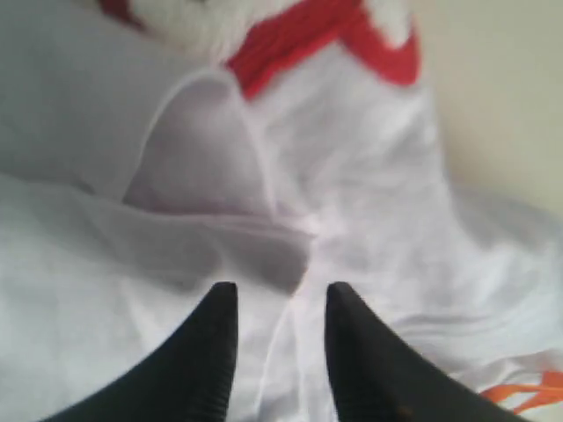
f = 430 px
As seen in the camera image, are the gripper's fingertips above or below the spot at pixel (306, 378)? above
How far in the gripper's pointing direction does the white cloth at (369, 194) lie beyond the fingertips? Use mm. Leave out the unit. 14
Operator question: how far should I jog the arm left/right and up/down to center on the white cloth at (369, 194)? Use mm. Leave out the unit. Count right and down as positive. (24, -31)
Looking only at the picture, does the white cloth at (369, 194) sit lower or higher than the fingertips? higher
